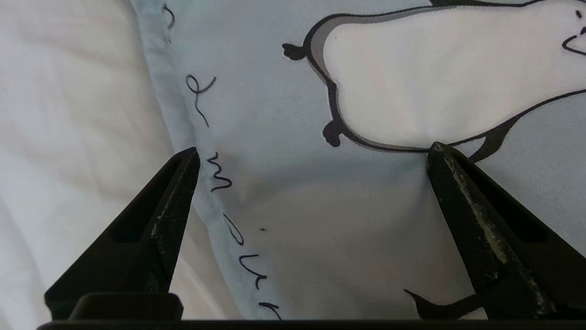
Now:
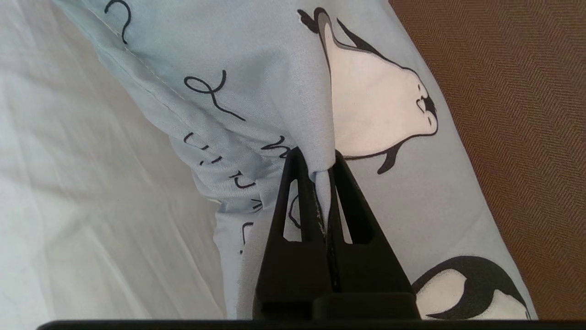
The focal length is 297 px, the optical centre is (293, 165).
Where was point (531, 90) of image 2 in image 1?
out of view
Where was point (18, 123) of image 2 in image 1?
[78, 115]
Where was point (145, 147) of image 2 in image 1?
hidden
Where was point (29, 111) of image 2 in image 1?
[87, 99]
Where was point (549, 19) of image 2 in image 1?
out of view
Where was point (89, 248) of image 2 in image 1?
hidden
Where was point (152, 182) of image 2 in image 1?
hidden
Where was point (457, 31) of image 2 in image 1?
out of view
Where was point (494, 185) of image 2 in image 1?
out of view
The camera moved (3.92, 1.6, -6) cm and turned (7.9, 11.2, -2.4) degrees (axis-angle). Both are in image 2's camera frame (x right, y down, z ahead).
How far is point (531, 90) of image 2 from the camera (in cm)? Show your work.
In image 1: out of view, so can't triangulate
Depth by eye ~ 31.0 cm
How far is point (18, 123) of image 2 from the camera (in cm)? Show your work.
In image 1: (78, 115)
Lens distortion: small
Without the rotation = (78, 115) rotated by (-7.9, -11.2, 2.4) degrees = (-19, 139)
Parallax in x = -19 - 18 = -37 px
Pixels from centre = -19 - 293 = -312 px
Depth = (focal length * move right - pixels from centre * move ahead) / parallax = (297 * 3.92 - (-312) * (-6)) / (-37) = (1164.24 - 1872) / (-37) = -707.76 / (-37) = 19.1 cm
